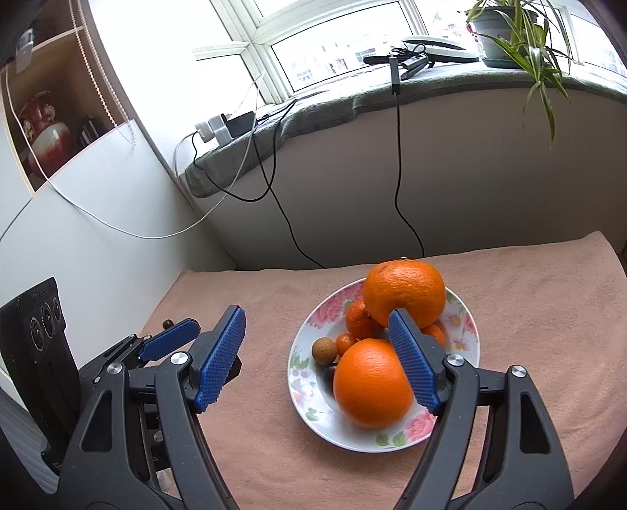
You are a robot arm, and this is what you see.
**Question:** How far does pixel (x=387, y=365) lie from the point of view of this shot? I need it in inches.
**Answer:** It's 6.0 in away.

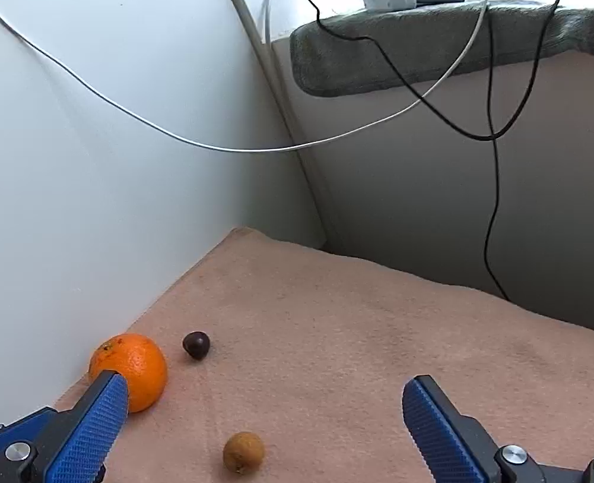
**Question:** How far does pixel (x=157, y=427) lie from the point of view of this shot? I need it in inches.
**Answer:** It's 9.9 in away.

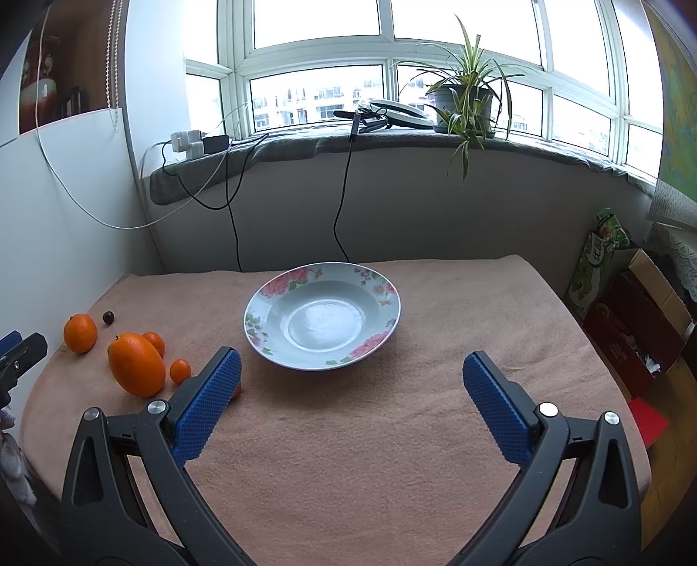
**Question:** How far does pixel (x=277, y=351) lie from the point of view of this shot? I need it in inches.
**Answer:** It's 10.2 in away.

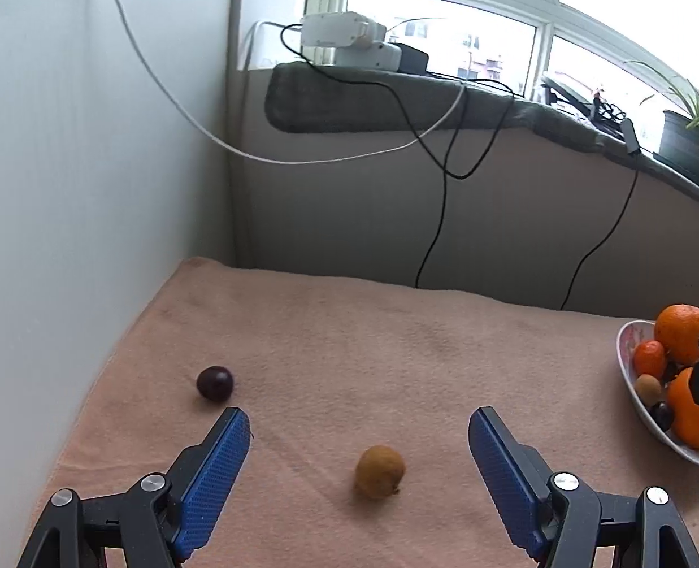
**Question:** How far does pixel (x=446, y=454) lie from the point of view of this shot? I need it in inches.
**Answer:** It's 7.5 in away.

